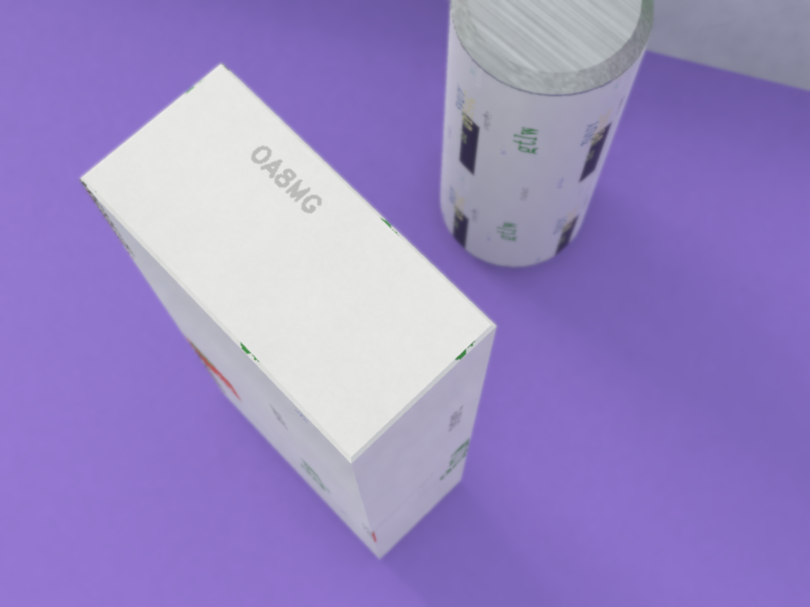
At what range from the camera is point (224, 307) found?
0.707 feet

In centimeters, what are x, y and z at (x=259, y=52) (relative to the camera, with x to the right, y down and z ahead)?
(-5.7, -9.8, 43.7)

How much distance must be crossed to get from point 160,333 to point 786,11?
0.248 metres

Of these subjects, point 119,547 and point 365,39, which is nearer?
point 119,547

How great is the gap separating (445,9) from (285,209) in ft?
0.801

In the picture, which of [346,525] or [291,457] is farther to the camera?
[346,525]

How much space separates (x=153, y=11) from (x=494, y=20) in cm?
20.4

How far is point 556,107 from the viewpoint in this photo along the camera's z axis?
290 millimetres

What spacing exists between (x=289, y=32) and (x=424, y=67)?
55mm

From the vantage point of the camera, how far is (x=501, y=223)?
0.367 m

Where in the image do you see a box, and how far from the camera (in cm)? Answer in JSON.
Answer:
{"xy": [302, 303], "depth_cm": 21.6}

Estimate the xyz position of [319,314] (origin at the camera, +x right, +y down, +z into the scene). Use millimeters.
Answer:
(-16, 2, 215)

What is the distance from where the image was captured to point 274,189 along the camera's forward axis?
0.733 ft

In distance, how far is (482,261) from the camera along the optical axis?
408 millimetres

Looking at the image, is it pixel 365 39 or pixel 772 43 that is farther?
pixel 365 39

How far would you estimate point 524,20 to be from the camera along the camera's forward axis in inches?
11.25

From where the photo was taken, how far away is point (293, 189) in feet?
0.732

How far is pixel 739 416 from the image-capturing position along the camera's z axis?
1.276 feet
